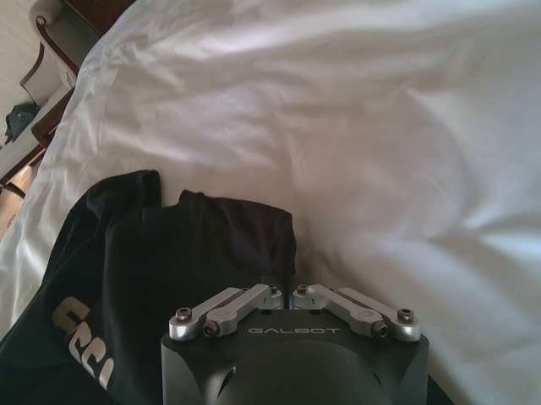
Identify whichever of the point at <166, 99> and the point at <59, 128> lies farther from the camera.
The point at <59, 128>
Which object, the point at <221, 213> or the point at <84, 159>, has more distance to the camera?
The point at <84, 159>
How far does the camera sit from the point at <28, 51>?
3.138 metres
distance camera the point at <361, 188>
0.248 metres
Looking at this photo, what's the depth of the point at <279, 49>?
0.433 metres
Using depth, how far is the point at <361, 188> from the point at <28, 51>?
3.992 metres
In three-dimensional space, how far apart are the point at <279, 49> and the point at <84, 159>?
0.479 metres
